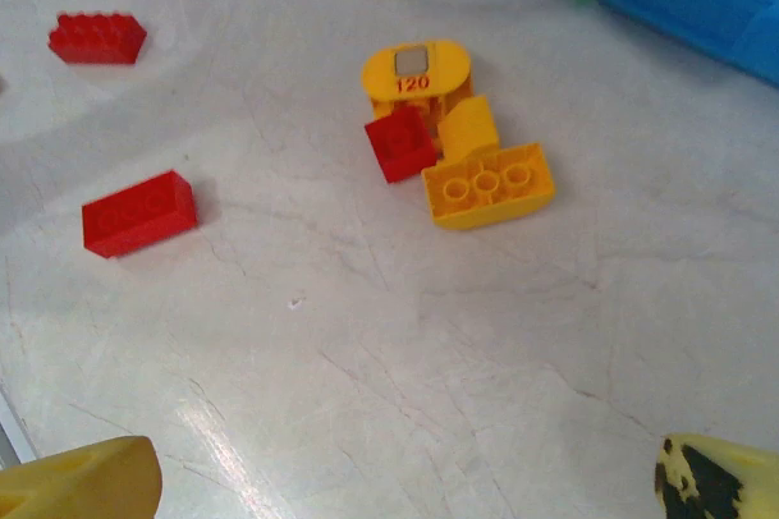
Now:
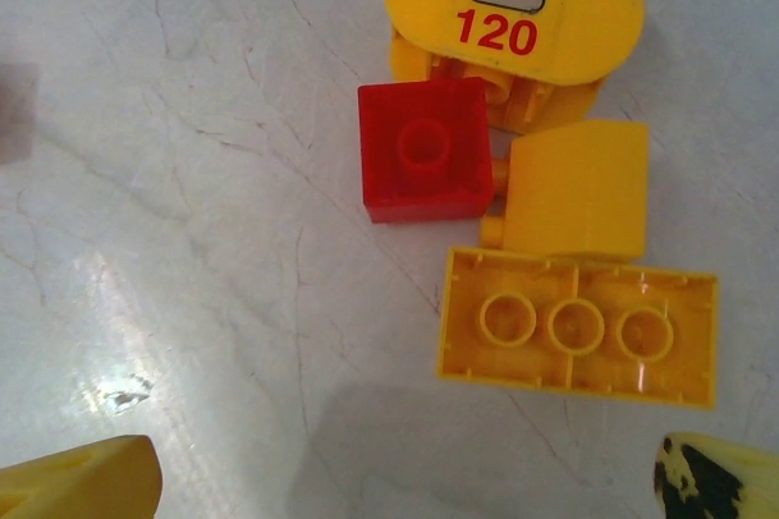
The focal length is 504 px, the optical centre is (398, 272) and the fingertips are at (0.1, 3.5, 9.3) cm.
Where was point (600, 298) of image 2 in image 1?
[493, 168]
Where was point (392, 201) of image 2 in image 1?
[391, 162]
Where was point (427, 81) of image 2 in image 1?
[392, 114]
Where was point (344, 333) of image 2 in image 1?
[390, 237]
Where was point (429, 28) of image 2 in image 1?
[385, 92]
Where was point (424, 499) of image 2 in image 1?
[452, 295]
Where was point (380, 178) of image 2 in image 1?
[384, 155]
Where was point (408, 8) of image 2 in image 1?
[375, 88]
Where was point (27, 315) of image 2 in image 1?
[238, 282]
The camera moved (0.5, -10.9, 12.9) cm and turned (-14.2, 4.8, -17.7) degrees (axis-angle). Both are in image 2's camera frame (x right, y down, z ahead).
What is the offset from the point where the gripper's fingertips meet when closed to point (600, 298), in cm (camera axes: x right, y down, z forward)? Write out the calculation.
Match in image 1: (493, 168)
Lens distortion: small
Without the rotation = (493, 168) rotated by (14.2, -4.8, 17.7) degrees = (505, 63)
Parallax in y = 63 - 298 = -235 px
Pixels from centre = 63 - 272 = -209 px
Depth = (focal length × move down - pixels from centre × move ahead) / parallax = (504 × (-10.9) - (-209) × 12.9) / (-235) = (-5493.6 - (-2696.1)) / (-235) = -2797.5 / (-235) = 11.9 cm
Right of the camera = (x - centre x) × depth / focal length = (600 - 398) × 11.9 / 504 = 4.8 cm
Down from the camera = (y - centre y) × depth / focal length = (298 - 272) × 11.9 / 504 = 0.6 cm
From the fingertips = (right, down, depth) - fingertips = (4.8, 0.6, 11.9) - (0.1, 3.5, 9.3) = (4.7, -2.9, 2.6) cm
Between the fingers? no
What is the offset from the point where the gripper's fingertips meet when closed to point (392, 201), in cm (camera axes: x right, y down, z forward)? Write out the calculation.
Match in image 1: (391, 162)
Lens distortion: small
Without the rotation = (391, 162) rotated by (14.2, -4.8, 17.7) degrees = (404, 19)
Parallax in y = 19 - 201 = -182 px
Pixels from centre = 19 - 272 = -253 px
Depth = (focal length × move down - pixels from centre × move ahead) / parallax = (504 × (-10.9) - (-253) × 12.9) / (-182) = (-5493.6 - (-3263.7)) / (-182) = -2229.9 / (-182) = 12.3 cm
Right of the camera = (x - centre x) × depth / focal length = (392 - 398) × 12.3 / 504 = -0.1 cm
Down from the camera = (y - centre y) × depth / focal length = (201 - 272) × 12.3 / 504 = -1.7 cm
From the fingertips = (right, down, depth) - fingertips = (-0.1, -1.7, 12.3) - (0.1, 3.5, 9.3) = (-0.2, -5.2, 3.0) cm
Between the fingers? no
